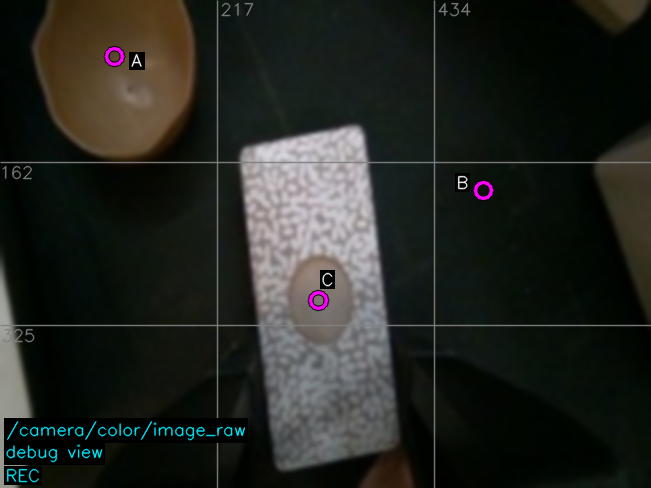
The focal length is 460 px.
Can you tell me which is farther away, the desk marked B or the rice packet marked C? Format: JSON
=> {"answer": "desk"}
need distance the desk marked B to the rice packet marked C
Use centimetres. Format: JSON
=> {"answer_cm": 7.2}
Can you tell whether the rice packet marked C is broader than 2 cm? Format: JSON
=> {"answer": true}
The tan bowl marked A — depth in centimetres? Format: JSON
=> {"answer_cm": 13.8}
